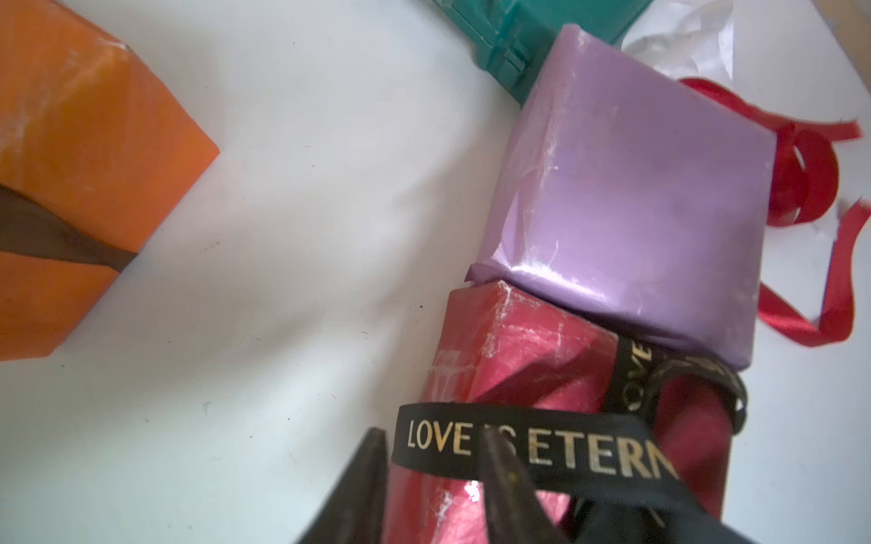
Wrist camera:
What's the horizontal offset of the lilac box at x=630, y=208 from the tool tip in this view? Roughly is fine.

10 cm to the right

Forward distance along the tool axis, fingertips to the lilac box? Roughly is fine.

around 8 cm

